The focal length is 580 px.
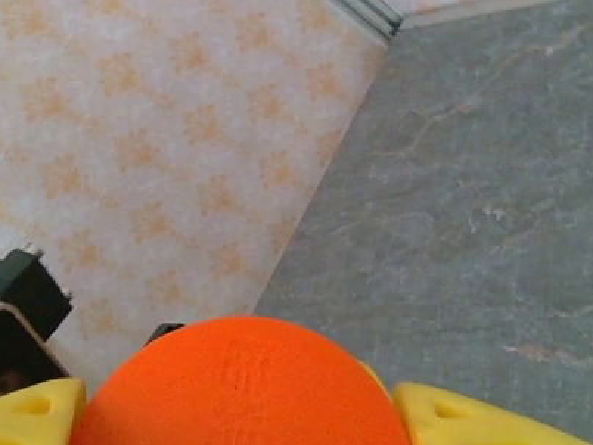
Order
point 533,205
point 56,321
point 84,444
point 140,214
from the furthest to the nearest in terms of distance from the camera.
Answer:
1. point 140,214
2. point 533,205
3. point 56,321
4. point 84,444

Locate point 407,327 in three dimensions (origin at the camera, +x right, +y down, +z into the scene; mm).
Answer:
(97, 92, 522)

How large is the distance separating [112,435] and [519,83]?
0.55 m

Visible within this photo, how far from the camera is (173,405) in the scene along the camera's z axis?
78 mm

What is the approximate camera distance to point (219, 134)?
0.76 m

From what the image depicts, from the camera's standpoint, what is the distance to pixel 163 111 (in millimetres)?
716

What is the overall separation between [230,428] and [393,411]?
0.02m

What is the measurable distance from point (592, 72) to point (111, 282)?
1.880 feet

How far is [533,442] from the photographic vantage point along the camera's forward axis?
0.238 ft

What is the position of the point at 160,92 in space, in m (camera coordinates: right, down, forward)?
(-0.173, -0.165, 0.710)

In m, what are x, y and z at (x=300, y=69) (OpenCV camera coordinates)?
(0.004, -0.212, 0.792)

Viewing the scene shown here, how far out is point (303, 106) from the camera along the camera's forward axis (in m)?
0.81

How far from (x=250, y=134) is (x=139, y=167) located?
0.16 metres

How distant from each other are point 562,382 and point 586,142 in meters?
0.19

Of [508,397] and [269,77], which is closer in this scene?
[508,397]

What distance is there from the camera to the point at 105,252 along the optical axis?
2.348ft

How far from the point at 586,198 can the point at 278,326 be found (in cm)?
41.7

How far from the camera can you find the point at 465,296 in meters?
0.49

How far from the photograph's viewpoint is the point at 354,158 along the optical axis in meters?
0.71

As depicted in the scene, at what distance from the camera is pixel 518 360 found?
1.393 ft

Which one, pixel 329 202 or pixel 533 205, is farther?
pixel 329 202

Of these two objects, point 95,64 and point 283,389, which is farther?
point 95,64

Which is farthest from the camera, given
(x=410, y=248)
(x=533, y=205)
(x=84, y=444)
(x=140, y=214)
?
(x=140, y=214)
